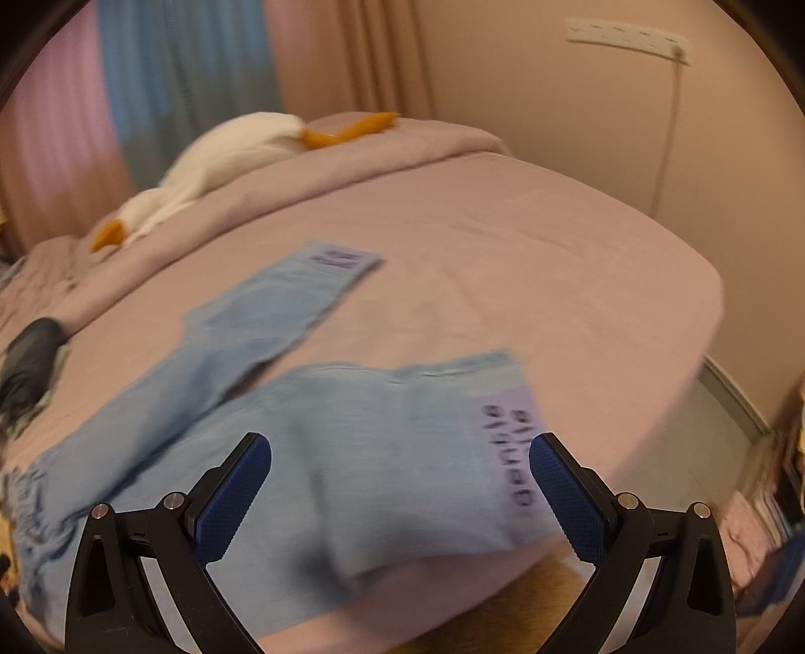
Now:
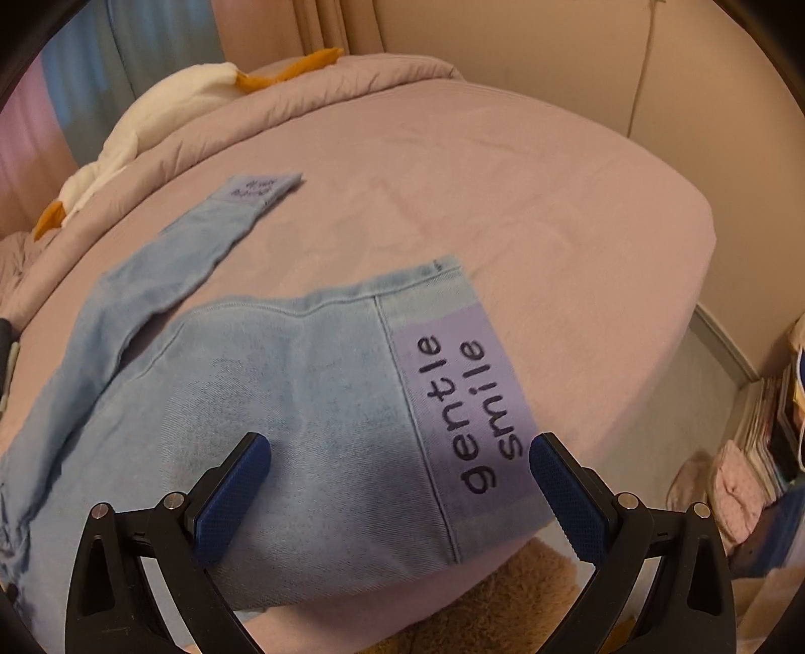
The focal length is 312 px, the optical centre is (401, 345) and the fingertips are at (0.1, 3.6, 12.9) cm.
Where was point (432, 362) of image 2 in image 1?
[494, 422]
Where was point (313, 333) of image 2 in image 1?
[410, 396]
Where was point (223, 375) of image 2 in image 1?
[339, 423]
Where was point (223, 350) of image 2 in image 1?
[340, 402]
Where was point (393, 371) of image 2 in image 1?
[467, 427]
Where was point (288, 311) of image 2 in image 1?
[389, 378]
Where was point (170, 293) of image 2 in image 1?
[272, 346]
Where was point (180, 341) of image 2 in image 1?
[294, 390]
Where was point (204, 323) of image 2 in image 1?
[321, 379]
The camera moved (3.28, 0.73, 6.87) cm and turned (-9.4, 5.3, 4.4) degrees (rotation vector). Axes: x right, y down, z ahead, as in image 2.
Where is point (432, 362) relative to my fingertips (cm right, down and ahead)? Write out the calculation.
Same point in image 1: (494, 422)
Lens distortion: too large to triangulate
Estimated depth ~ 14.4 cm
Right of the camera = (x - centre x) * depth / focal length = (432 - 401) * 14.4 / 312 = 1.4 cm
Down from the camera = (y - centre y) * depth / focal length = (362 - 345) * 14.4 / 312 = 0.8 cm
From the fingertips = (right, down, depth) - fingertips = (1.4, 0.8, 14.4) - (0.1, 3.6, 12.9) = (1.3, -2.8, 1.5) cm
Would closing now pinch that exact spot? no
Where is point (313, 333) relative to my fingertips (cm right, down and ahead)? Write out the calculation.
Same point in image 1: (410, 396)
Lens distortion: small
Corrected for the turn = (410, 396) rotated by (9.4, -5.3, -4.4) degrees = (383, 345)
Parallax in x = 383 - 313 = 70 px
Pixels from centre = 383 - 401 = -18 px
Depth = (focal length * move right - pixels from centre * move ahead) / parallax = (312 * 3.28 - (-18) * 6.87) / 70 = (1023.36 - (-123.66)) / 70 = 1147.02 / 70 = 16.4 cm
Right of the camera = (x - centre x) * depth / focal length = (313 - 401) * 16.4 / 312 = -4.6 cm
Down from the camera = (y - centre y) * depth / focal length = (333 - 345) * 16.4 / 312 = -0.6 cm
From the fingertips = (right, down, depth) - fingertips = (-4.6, -0.6, 16.4) - (0.1, 3.6, 12.9) = (-4.7, -4.2, 3.5) cm
Would closing now pinch that exact spot? no
